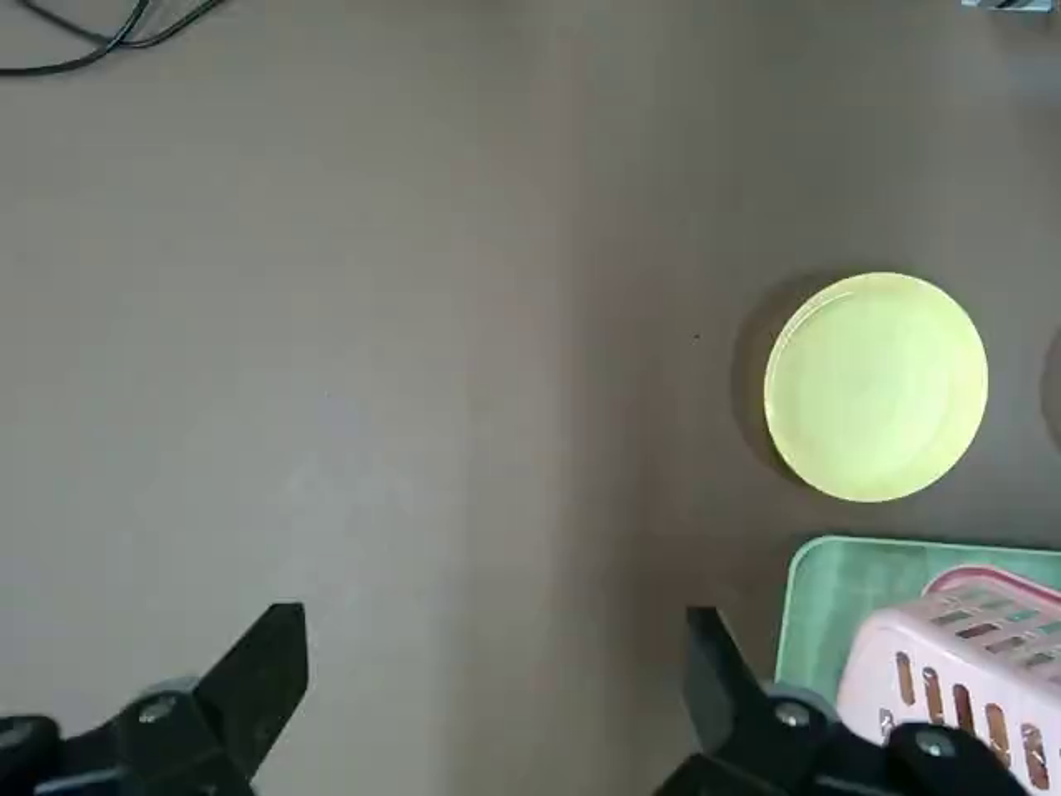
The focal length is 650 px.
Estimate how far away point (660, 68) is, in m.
0.50
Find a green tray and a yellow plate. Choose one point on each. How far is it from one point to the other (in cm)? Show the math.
Green tray: at (841, 579), depth ≈ 54.5 cm
Yellow plate: at (874, 390), depth ≈ 52.8 cm
Difference in the image plane ≈ 16.2 cm
Depth difference = 54.5 - 52.8 = 1.7 cm
Total distance = √(difference in the image plane² + depth difference²) = √(16.2² + 1.7²) = 16.3 cm
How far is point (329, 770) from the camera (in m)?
0.55
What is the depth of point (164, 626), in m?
0.53
